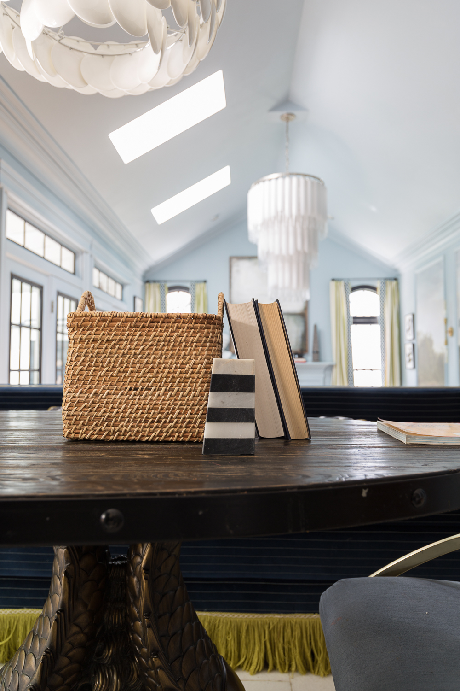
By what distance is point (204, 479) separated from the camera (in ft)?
1.47

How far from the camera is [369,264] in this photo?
25.3 ft

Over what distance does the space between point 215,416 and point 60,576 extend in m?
0.38

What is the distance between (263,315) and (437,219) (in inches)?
207

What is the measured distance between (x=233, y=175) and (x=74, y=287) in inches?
102

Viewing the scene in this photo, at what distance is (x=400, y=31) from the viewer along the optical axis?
338 centimetres

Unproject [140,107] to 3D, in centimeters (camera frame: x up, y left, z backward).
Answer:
(195, 73, -384)

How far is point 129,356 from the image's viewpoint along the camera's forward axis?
72 centimetres

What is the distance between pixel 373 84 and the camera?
4008mm

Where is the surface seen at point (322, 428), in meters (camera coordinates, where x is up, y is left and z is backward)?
(-0.17, -0.19, -0.97)

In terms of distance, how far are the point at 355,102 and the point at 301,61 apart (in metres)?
0.66

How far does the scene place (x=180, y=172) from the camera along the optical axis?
5074 mm

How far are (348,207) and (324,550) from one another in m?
5.92

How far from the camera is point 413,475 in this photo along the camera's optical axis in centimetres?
48

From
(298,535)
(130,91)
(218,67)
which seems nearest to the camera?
(298,535)

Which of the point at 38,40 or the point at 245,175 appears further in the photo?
the point at 245,175

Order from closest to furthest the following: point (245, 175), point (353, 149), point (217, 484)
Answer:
point (217, 484) → point (353, 149) → point (245, 175)

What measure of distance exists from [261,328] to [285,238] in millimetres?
3564

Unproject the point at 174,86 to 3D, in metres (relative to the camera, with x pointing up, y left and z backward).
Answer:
(2.09, 0.45, -3.77)

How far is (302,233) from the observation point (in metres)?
4.20

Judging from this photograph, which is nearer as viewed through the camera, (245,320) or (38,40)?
(245,320)

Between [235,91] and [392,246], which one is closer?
[235,91]

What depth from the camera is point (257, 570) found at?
1279 mm
